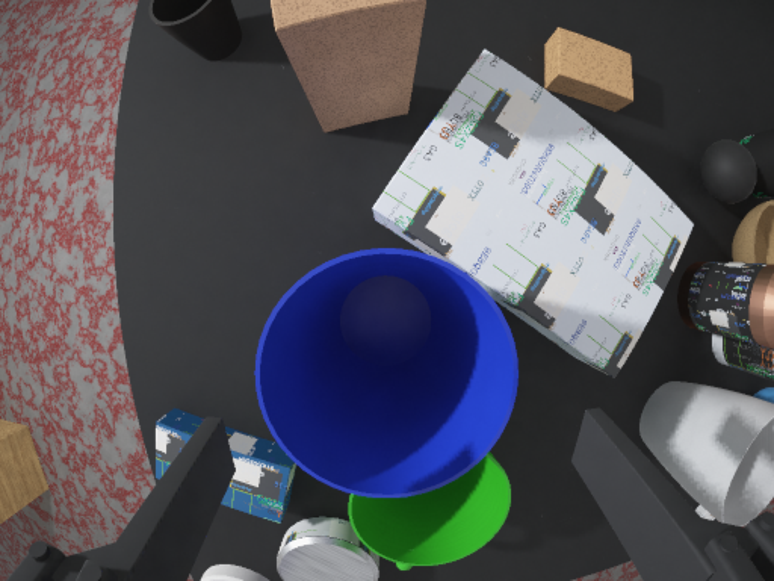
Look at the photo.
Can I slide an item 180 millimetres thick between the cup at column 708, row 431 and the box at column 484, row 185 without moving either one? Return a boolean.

False

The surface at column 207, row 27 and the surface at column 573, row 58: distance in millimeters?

261 millimetres.

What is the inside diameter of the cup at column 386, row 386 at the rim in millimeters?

88 millimetres.

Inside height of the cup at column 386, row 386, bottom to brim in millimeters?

140 millimetres.

